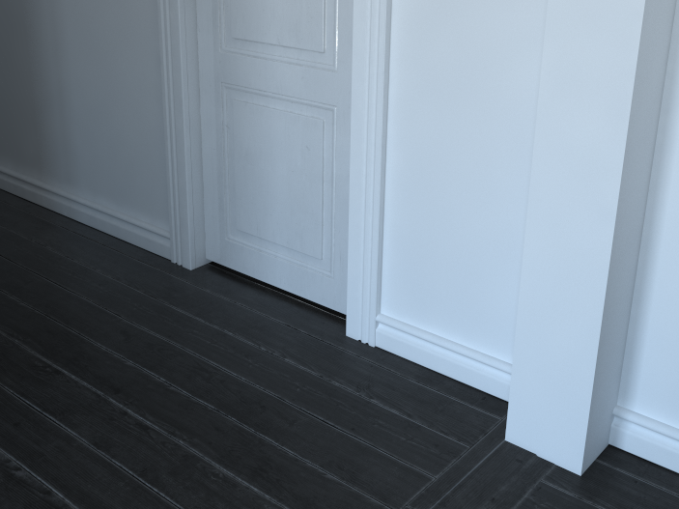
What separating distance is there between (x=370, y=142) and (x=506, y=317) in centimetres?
67

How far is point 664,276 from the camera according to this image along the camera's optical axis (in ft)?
7.18

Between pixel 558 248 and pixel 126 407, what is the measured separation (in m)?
1.32

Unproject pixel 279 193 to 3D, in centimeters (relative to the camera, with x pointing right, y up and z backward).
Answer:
(-22, 22, -307)

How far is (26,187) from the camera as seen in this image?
4.08 m

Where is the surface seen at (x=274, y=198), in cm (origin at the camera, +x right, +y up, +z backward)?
(-24, 21, -309)

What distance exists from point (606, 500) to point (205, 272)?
1773mm

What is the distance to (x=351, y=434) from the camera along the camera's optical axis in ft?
8.02

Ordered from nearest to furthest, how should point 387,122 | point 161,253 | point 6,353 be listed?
point 387,122
point 6,353
point 161,253

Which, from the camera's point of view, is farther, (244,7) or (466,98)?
(244,7)

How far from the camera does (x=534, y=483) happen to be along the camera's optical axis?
2266 mm

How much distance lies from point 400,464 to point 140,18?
6.34ft

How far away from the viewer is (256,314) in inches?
121

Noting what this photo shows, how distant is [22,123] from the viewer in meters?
3.97

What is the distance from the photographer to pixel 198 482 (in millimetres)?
2236

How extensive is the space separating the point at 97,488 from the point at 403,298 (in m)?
1.10

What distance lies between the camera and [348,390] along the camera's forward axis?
8.67 feet

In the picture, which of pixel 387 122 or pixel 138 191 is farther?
pixel 138 191

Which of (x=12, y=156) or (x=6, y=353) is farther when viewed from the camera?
(x=12, y=156)

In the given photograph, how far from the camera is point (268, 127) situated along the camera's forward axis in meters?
3.00

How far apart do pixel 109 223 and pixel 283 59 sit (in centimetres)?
129

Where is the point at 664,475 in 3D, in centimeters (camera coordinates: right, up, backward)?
(85, -58, -231)

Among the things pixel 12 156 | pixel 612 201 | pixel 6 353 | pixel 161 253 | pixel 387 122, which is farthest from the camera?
pixel 12 156
